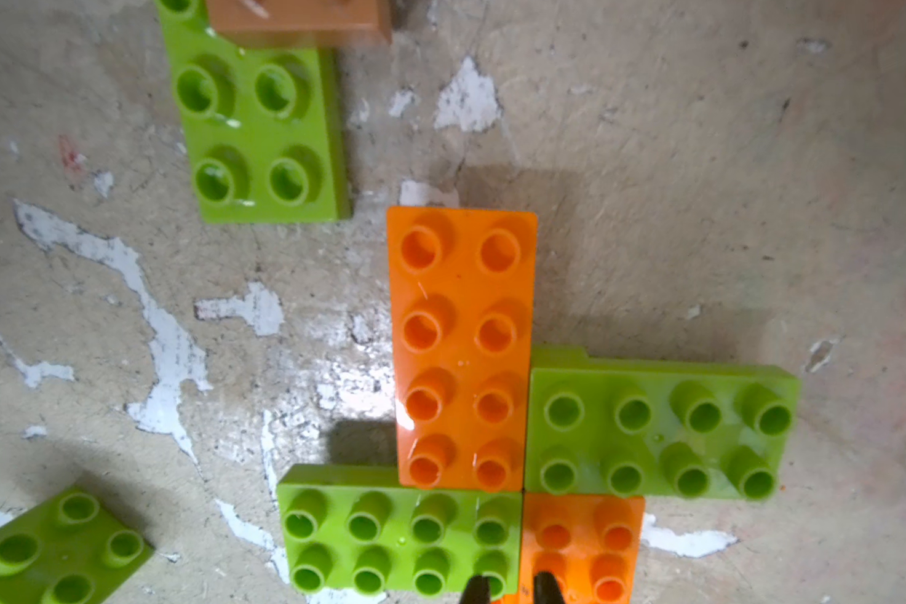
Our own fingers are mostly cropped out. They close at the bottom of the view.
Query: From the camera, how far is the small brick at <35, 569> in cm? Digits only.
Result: 11.1
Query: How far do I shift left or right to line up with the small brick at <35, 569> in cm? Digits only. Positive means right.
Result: -12.7
